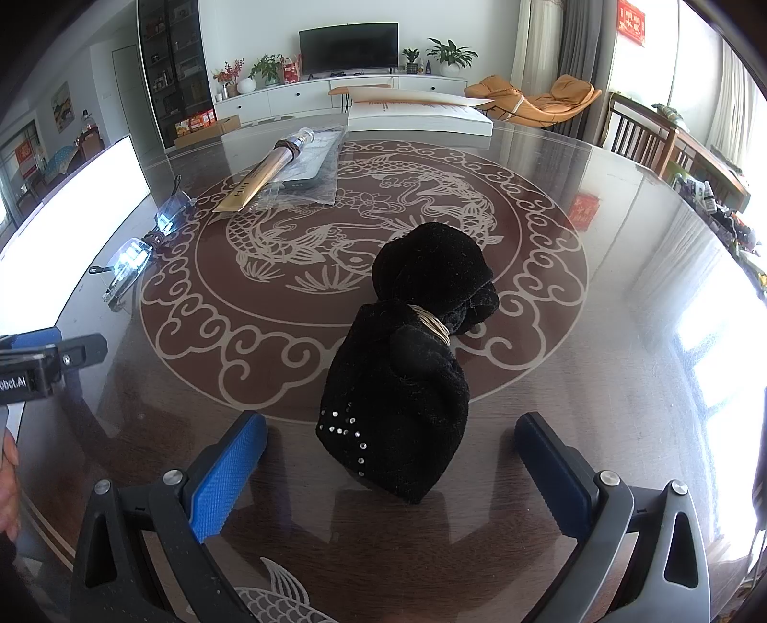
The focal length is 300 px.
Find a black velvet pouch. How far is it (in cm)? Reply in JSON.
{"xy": [408, 379], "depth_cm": 8.9}
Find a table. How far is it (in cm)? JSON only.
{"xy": [623, 288], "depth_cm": 16.5}
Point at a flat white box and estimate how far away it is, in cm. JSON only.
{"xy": [417, 120], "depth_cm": 33.5}
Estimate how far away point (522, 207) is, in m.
0.22
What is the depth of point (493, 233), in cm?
19.5
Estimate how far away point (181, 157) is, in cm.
37.5
